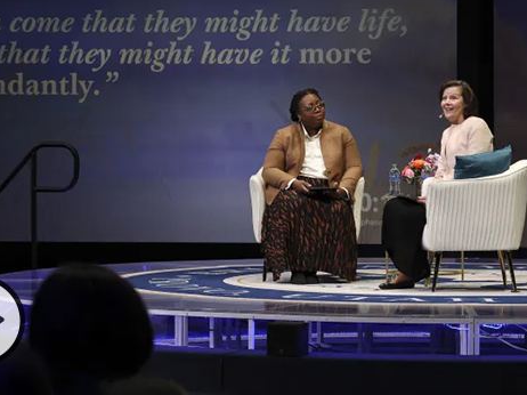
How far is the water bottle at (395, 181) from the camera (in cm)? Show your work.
Endpoints: (394, 163), (394, 195)
True size ≈ 21.0 cm
Apparent size = 195 - 163 = 32 px
Focal length ≈ 1920 px
Distance = focal length × true size / apparent size = 1920 × 21.0 / 32 = 1260.0 cm
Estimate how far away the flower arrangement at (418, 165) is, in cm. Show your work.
Endpoints: (435, 152), (409, 183)
True size ≈ 24.4 cm
Apparent size = √((435 - 409)² + (183 - 152)²) = 40 px
Distance = focal length × true size / apparent size = 1920 × 24.4 / 40 = 1171.2 cm
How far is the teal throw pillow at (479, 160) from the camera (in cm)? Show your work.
Endpoints: (453, 169), (511, 158)
True size ≈ 30.6 cm
Apparent size = √((511 - 453)² + (169 - 158)²) = 59 px
Distance = focal length × true size / apparent size = 1920 × 30.6 / 59 = 995.8 cm
